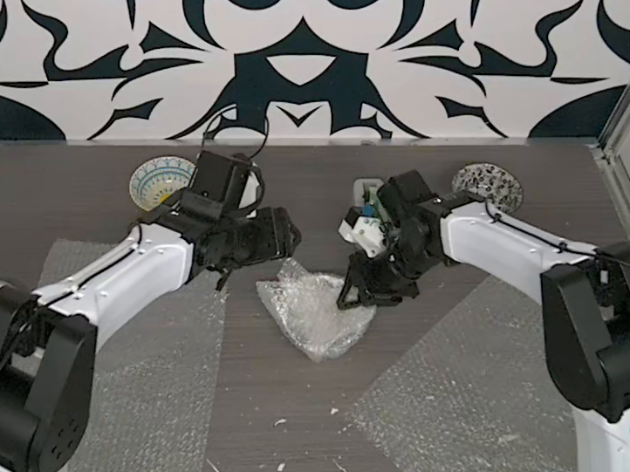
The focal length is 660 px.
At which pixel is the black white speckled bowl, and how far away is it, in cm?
(492, 182), 113.3 cm
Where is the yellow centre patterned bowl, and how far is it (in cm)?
(154, 181), 113.3 cm
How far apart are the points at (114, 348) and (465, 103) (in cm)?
74.9
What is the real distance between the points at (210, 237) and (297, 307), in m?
0.276
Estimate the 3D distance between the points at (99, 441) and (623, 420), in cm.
62.7
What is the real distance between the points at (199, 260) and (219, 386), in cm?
30.2
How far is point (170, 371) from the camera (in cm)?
94.0
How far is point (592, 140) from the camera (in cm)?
127.0
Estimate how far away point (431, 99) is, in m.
1.209
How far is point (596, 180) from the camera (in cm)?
119.7
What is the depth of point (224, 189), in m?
0.746
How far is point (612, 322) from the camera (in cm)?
59.3
